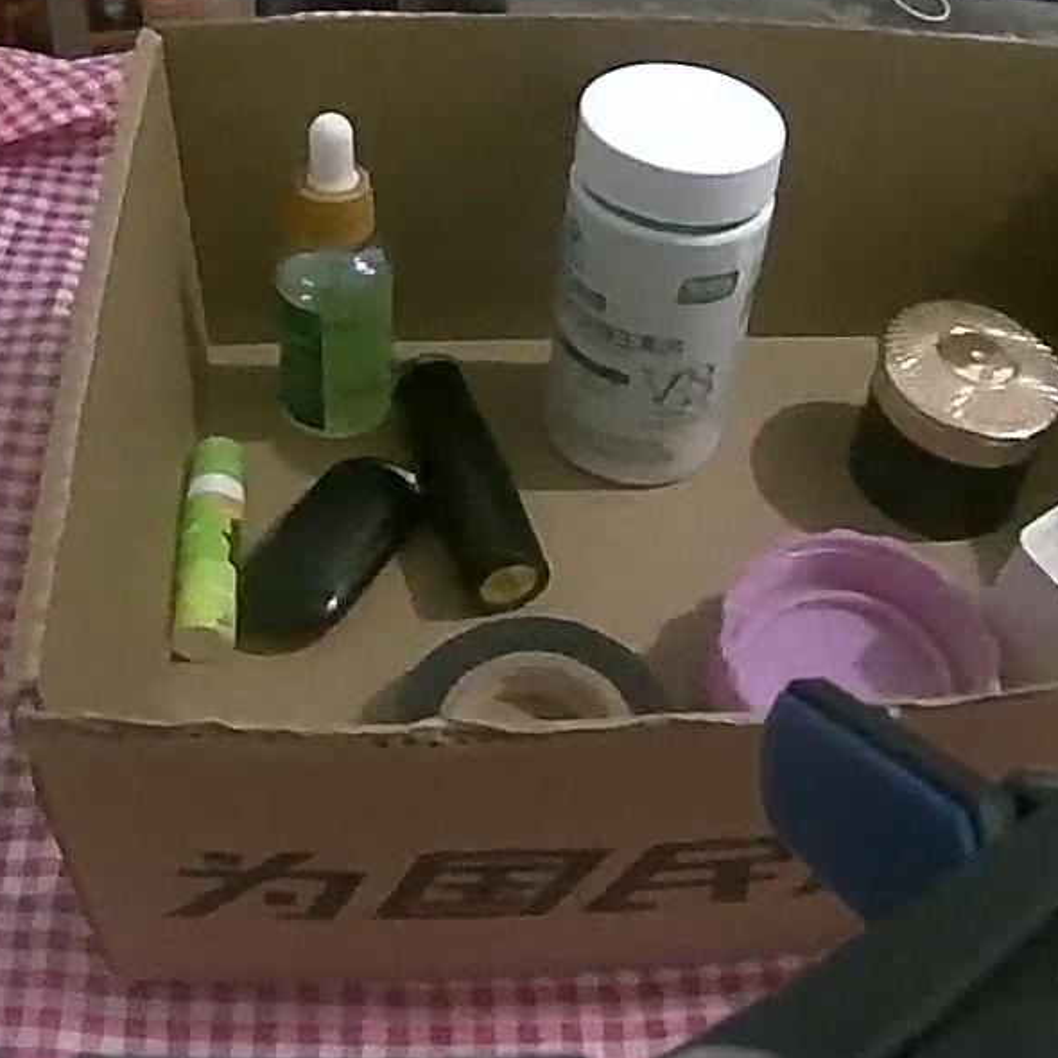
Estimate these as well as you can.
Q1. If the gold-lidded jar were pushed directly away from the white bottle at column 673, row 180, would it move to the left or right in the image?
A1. Right

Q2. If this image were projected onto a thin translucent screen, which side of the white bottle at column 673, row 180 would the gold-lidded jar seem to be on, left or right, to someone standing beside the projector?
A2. Right

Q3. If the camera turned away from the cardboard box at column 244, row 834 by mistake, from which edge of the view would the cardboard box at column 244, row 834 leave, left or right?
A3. Left

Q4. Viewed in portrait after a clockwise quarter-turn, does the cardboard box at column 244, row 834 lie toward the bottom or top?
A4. Top

